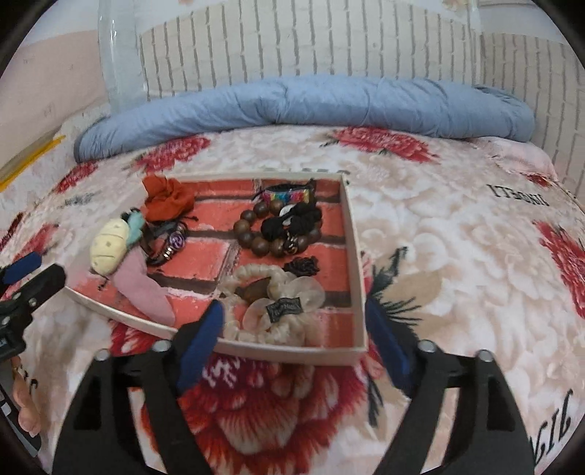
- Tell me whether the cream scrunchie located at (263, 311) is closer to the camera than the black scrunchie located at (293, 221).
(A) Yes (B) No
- (A) Yes
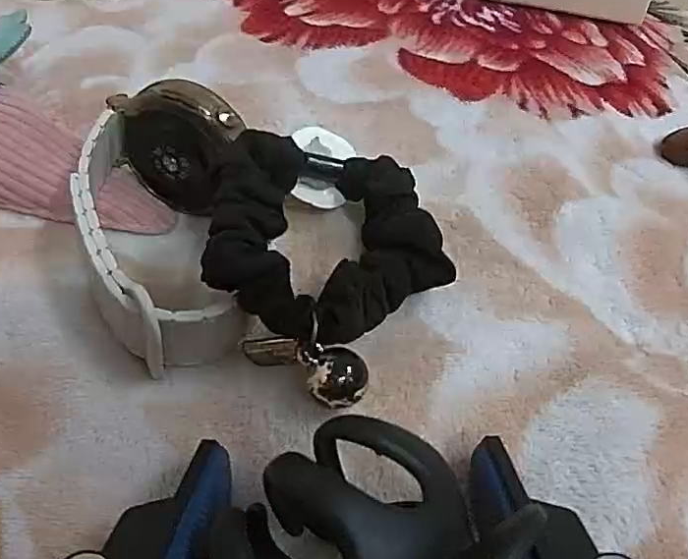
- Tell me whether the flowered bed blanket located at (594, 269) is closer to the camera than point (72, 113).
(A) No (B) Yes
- (B) Yes
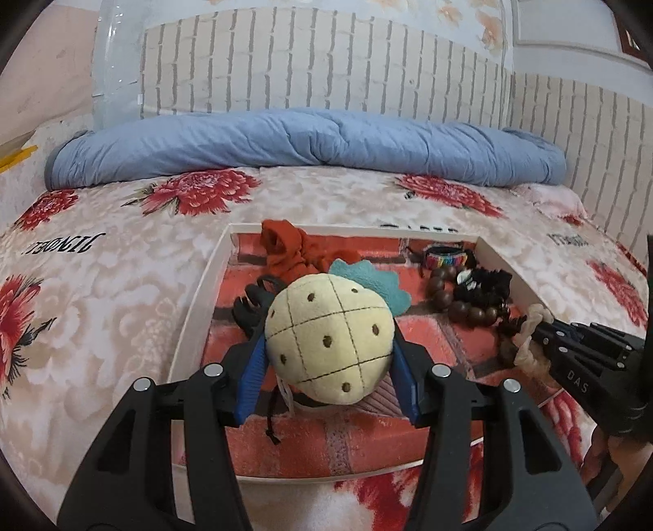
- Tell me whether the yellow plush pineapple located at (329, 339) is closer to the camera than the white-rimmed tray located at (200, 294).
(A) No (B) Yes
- (B) Yes
